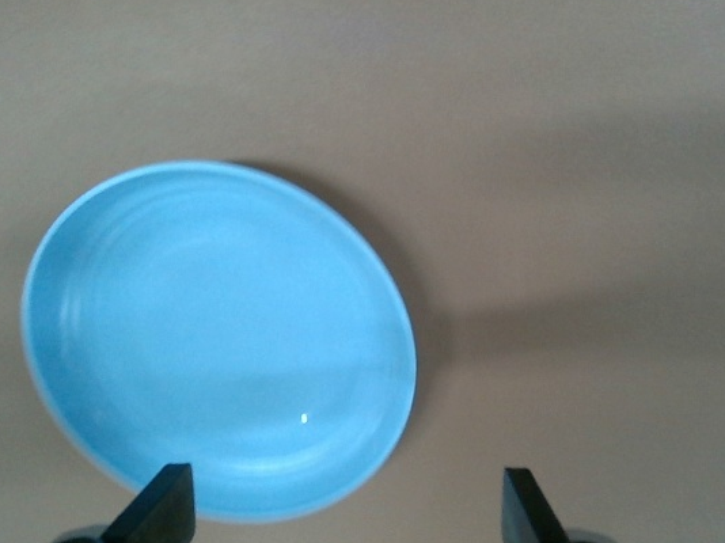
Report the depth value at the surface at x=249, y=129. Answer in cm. 25cm
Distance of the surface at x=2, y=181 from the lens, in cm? 27cm
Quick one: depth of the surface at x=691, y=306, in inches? 10in
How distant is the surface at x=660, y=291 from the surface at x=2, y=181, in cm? 33cm
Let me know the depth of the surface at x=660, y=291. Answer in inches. 10in
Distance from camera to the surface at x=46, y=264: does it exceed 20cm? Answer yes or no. yes
